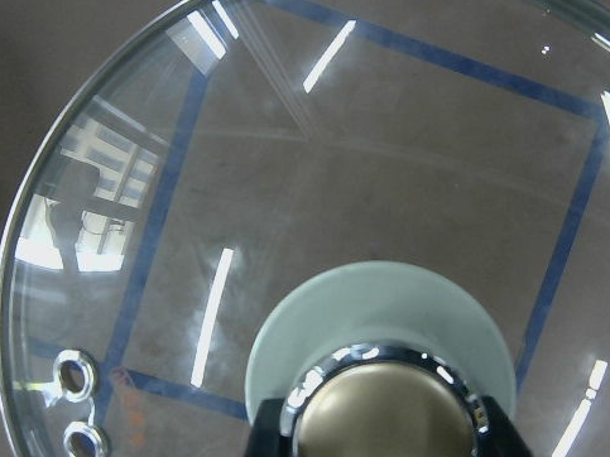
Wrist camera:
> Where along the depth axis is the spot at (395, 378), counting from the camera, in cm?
13.2 centimetres
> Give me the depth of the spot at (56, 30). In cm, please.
33.1 centimetres
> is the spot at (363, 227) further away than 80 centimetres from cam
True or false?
false
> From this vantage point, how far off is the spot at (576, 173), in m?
0.304 metres
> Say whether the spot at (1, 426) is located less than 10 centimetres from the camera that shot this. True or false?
false
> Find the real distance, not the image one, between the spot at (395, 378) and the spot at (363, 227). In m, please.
0.185 metres
